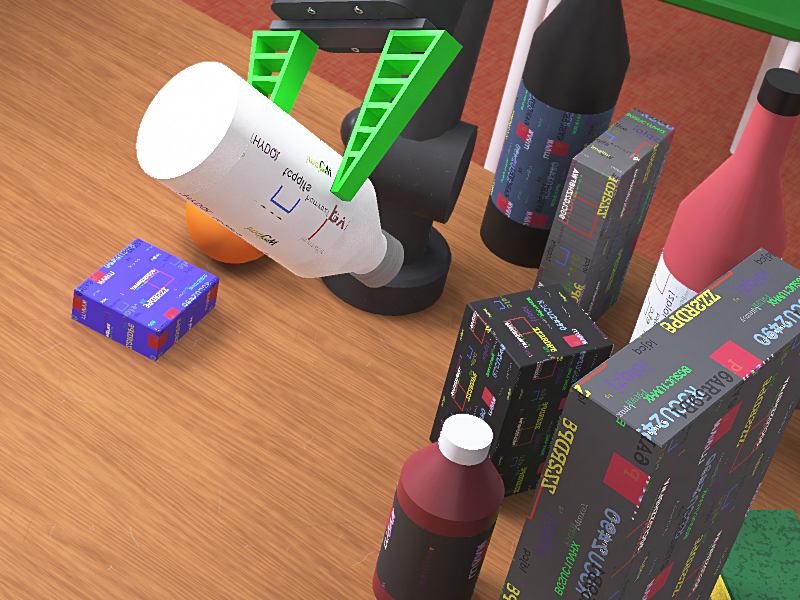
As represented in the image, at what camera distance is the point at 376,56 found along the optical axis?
307.4cm

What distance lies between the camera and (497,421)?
1.13 meters

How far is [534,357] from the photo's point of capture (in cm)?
110.7

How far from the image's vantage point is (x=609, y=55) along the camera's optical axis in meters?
1.28

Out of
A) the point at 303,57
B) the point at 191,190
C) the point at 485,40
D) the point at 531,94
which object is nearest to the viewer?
the point at 191,190

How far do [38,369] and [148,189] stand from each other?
0.770 feet

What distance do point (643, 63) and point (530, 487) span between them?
7.070ft

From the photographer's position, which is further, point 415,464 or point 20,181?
point 20,181

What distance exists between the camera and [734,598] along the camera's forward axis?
1114 mm

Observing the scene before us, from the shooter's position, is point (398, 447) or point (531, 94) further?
point (531, 94)

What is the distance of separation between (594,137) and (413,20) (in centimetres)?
47.8

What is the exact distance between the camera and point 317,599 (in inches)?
42.66

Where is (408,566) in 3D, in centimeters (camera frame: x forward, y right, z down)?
(105.5, 0.5, 16.3)

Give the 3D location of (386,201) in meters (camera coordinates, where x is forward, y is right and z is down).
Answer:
(1.271, -0.010, -0.072)

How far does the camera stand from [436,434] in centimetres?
120.6

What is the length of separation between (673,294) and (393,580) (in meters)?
0.28

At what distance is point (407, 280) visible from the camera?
4.253 feet

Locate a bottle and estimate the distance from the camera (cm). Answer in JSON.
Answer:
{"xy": [262, 177], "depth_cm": 82.9}
